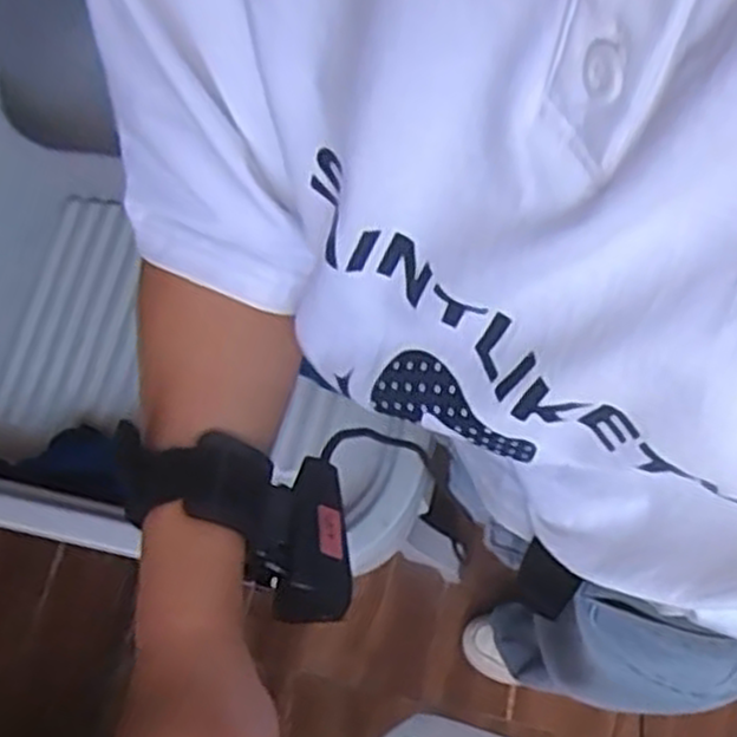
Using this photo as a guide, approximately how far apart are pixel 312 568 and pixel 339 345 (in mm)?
95

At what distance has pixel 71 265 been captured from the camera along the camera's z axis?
0.832 meters

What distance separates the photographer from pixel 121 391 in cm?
75.4

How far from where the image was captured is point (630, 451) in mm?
262

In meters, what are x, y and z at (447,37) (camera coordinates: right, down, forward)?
(0.020, -0.074, 0.225)

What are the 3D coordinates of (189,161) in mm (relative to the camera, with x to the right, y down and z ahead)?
(-63, -71, 365)

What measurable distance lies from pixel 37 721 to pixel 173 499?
106.0 cm

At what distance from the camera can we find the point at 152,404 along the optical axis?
0.369 metres

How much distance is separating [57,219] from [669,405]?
2.377 ft

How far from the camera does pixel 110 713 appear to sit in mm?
1378

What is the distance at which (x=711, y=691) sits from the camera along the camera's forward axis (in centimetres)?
49.4

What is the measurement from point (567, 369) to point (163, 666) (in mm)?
179

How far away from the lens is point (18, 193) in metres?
0.941

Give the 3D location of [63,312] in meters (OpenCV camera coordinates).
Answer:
(-0.248, -0.035, 0.812)

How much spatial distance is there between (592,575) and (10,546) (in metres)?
1.018

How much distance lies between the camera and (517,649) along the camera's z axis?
46.79 inches

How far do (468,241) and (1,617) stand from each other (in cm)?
110.2

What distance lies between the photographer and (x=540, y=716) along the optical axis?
1283 mm
